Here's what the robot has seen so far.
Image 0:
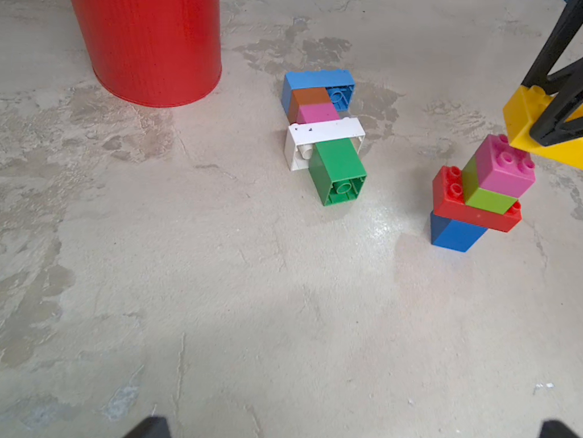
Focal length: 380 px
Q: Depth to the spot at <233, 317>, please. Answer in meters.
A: 0.264 metres.
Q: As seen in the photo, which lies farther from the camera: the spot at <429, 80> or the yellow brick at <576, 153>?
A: The spot at <429, 80>.
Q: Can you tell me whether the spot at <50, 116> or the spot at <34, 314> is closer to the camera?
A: The spot at <34, 314>.
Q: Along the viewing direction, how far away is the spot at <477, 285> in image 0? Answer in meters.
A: 0.295 metres.
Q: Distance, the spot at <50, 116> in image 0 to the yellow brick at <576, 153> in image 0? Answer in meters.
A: 0.380 metres.
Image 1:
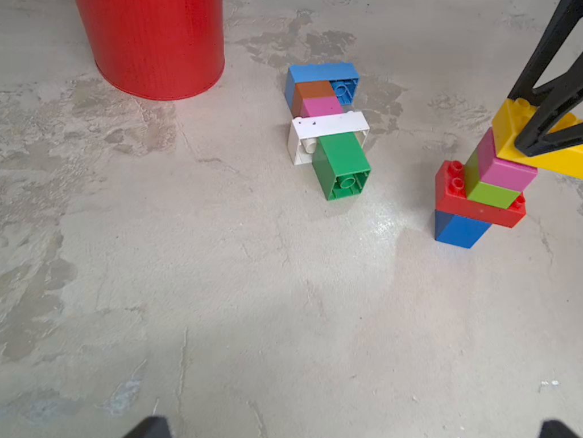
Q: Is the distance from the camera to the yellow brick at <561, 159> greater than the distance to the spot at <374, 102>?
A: No.
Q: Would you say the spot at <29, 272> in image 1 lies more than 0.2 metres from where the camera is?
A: Yes.
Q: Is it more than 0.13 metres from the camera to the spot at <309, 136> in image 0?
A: Yes.
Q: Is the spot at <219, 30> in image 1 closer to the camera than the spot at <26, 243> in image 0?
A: No.
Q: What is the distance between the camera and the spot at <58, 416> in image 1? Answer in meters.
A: 0.226 metres.
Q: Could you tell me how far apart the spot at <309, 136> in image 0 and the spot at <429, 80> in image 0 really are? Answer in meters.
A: 0.203 metres.
